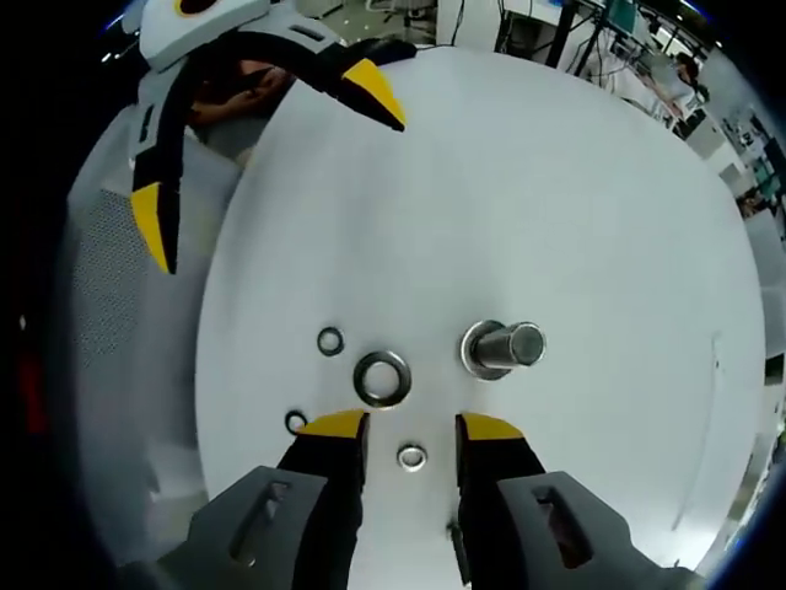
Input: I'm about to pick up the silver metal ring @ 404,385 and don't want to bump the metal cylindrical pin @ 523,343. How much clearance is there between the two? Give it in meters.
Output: ~0.038 m.
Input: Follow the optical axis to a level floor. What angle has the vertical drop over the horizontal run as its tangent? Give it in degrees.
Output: ~75°.
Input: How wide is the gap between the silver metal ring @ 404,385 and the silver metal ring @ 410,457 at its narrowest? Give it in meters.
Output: ~0.026 m.
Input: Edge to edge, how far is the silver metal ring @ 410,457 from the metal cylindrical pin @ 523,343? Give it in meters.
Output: ~0.063 m.
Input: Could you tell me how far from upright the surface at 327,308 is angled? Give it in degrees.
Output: ~90°.
